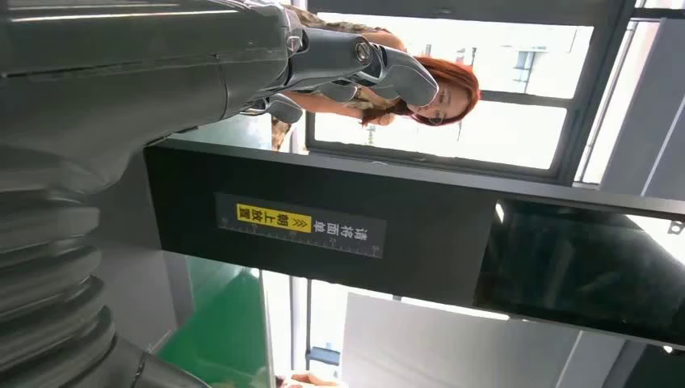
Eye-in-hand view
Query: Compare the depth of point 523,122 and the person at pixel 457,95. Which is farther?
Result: Point 523,122.
